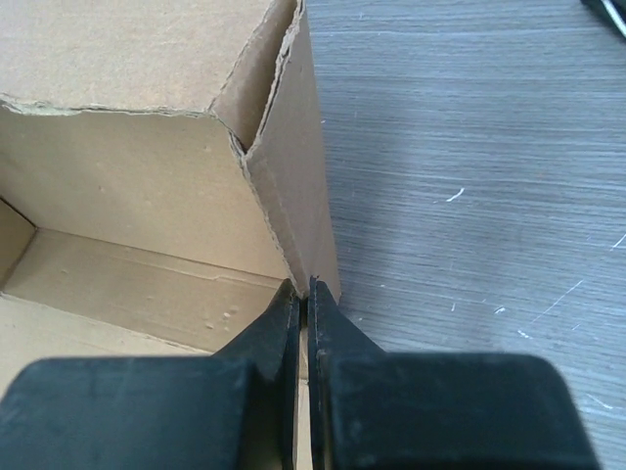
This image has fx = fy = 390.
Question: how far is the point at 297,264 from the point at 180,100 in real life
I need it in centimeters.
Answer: Best guess: 5.6 cm.

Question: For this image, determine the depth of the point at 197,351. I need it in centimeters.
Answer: Somewhere near 22.8 cm.

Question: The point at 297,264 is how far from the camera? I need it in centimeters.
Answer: About 11.3 cm from the camera.

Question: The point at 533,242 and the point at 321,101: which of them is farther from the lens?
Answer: the point at 321,101

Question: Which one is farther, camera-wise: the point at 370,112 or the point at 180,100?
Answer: The farther one is the point at 370,112.

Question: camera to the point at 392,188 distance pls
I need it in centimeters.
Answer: The point at 392,188 sits about 24.8 cm away.

